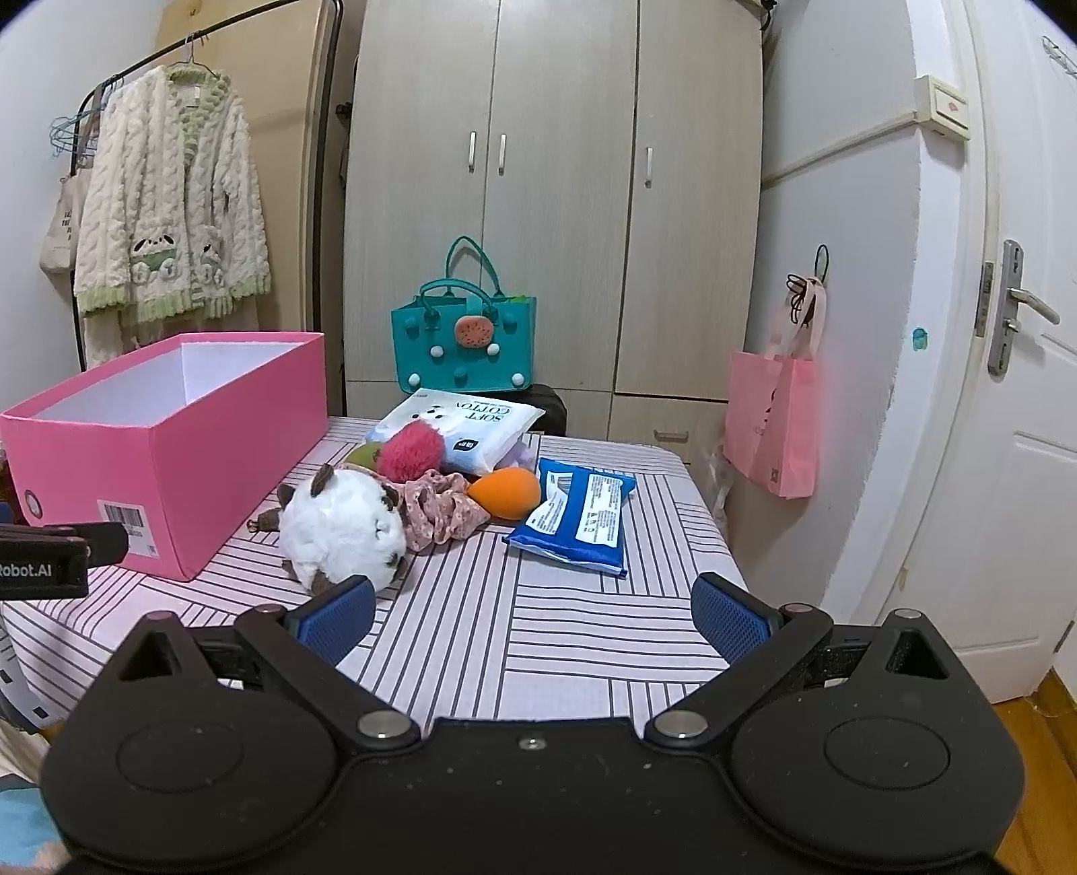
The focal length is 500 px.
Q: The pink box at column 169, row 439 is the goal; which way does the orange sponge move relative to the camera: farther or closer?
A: closer
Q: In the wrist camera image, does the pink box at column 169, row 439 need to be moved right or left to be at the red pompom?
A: right
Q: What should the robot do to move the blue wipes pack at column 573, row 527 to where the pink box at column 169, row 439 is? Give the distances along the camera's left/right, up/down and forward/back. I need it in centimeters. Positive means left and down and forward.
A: +25.2, -6.0, -11.0
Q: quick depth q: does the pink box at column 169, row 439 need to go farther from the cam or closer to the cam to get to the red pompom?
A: farther
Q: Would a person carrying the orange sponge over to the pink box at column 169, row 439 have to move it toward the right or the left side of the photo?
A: left
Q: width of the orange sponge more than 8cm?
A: no
